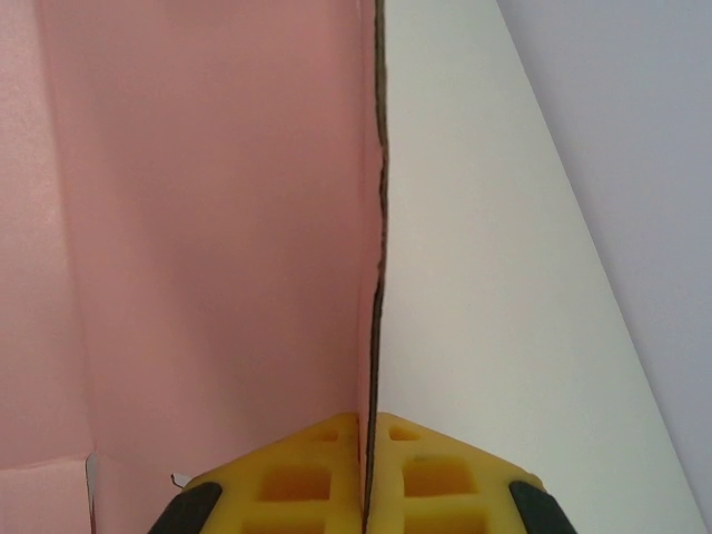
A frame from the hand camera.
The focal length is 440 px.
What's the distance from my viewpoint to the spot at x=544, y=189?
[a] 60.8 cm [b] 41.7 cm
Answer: b
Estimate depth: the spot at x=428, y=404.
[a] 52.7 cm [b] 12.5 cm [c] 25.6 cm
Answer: c
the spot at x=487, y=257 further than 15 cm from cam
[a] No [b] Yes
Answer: b
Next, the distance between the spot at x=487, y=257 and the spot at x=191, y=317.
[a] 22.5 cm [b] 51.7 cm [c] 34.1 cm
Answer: a
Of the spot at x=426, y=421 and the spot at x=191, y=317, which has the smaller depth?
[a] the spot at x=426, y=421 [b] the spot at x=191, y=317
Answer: b
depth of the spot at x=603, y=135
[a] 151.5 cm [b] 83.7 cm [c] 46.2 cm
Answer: c
